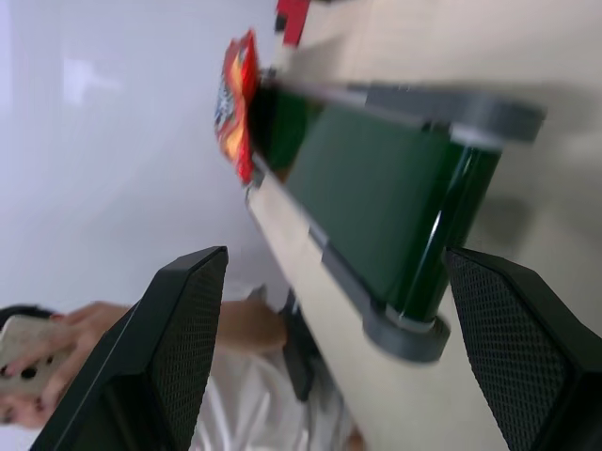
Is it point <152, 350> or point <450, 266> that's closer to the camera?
point <152, 350>
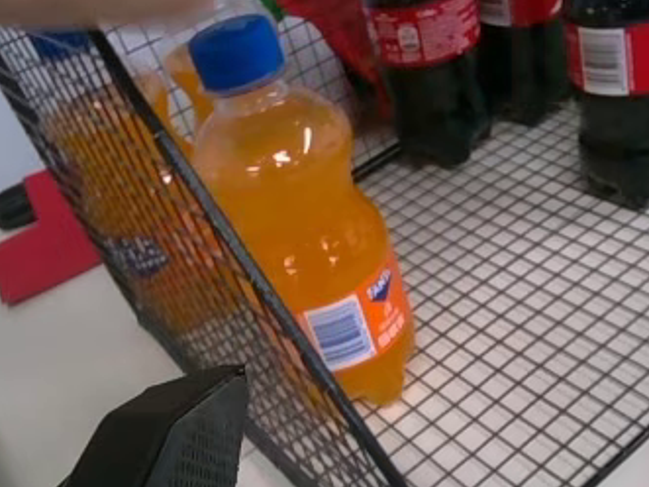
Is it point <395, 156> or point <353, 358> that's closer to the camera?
point <353, 358>
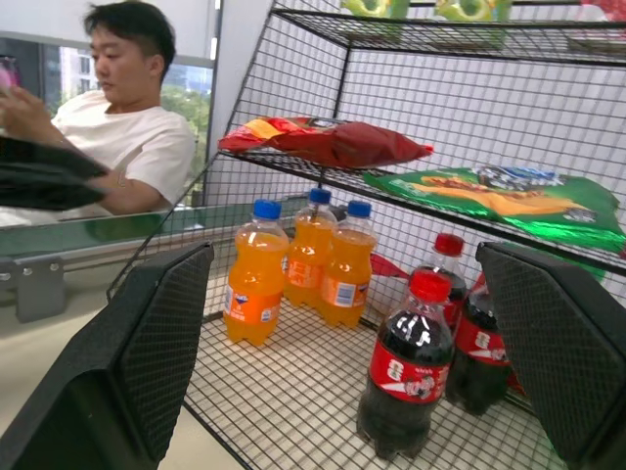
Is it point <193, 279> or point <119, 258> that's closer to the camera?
point <193, 279>
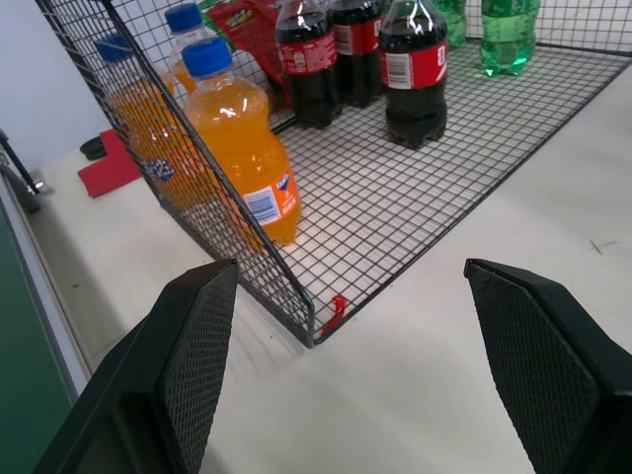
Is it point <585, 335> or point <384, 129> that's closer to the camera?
point <585, 335>
